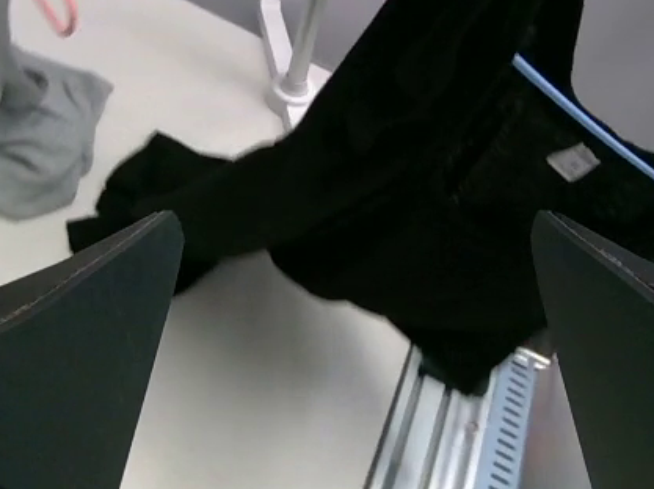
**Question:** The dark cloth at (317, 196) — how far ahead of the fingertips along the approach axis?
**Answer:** 10.8 centimeters.

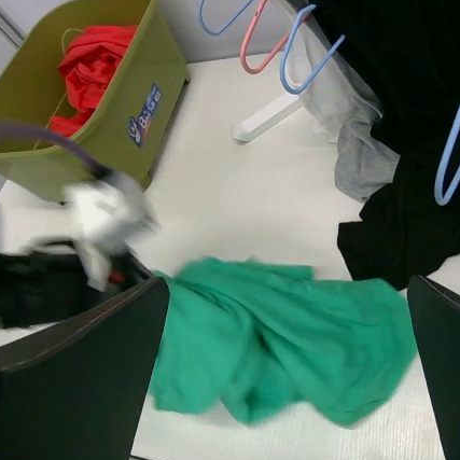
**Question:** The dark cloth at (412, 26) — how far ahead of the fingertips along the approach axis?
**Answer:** 32.5 centimeters.

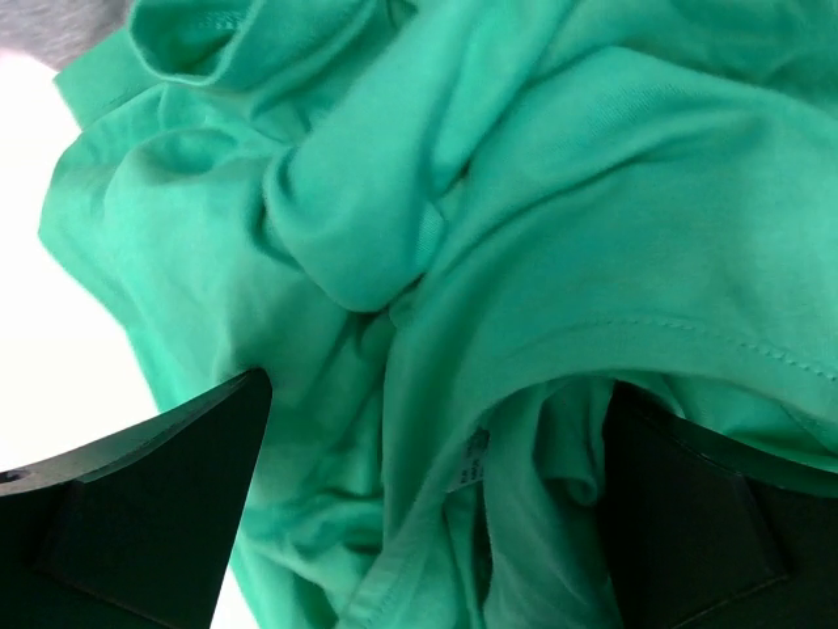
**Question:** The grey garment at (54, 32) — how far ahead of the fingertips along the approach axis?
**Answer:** 11.3 centimeters.

